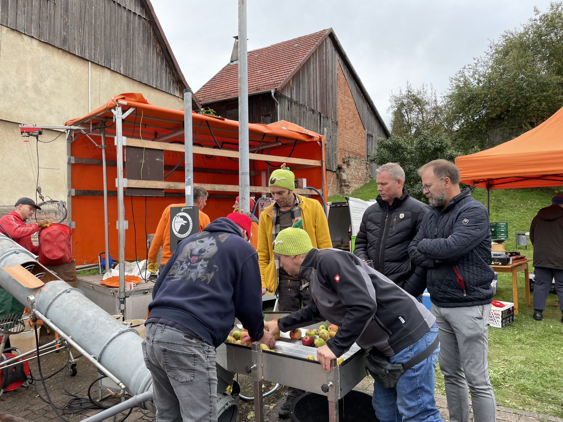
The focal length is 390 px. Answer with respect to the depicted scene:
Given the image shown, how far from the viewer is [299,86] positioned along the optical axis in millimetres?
18047

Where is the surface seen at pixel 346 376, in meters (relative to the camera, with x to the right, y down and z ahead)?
(0.36, 0.92, 2.18)

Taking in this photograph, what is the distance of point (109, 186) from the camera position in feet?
24.3

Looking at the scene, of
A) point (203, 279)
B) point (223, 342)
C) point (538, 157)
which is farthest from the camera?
point (538, 157)

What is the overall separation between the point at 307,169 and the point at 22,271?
5.82m

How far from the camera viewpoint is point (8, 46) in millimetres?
9375

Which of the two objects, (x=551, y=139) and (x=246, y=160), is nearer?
(x=246, y=160)

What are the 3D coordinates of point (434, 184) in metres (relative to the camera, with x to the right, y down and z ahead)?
(1.10, -0.19, 2.80)

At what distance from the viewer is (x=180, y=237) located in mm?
3910

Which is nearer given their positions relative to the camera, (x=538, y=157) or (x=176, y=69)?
(x=538, y=157)

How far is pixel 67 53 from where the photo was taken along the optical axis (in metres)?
10.7

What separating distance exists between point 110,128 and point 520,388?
6990 mm

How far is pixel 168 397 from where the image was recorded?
6.93 feet

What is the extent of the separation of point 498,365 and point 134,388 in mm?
3812

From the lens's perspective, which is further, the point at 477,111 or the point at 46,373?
the point at 477,111

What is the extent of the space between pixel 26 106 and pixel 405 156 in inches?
613

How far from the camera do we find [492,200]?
1866 centimetres

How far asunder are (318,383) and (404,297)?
673mm

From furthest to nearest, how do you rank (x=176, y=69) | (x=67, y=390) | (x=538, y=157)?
(x=176, y=69) → (x=538, y=157) → (x=67, y=390)

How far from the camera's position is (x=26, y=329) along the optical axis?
16.4ft

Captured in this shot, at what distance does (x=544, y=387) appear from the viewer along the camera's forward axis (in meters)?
3.74

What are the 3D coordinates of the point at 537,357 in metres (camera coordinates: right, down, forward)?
(2.91, 1.67, 4.45)

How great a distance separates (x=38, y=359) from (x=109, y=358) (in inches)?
41.6
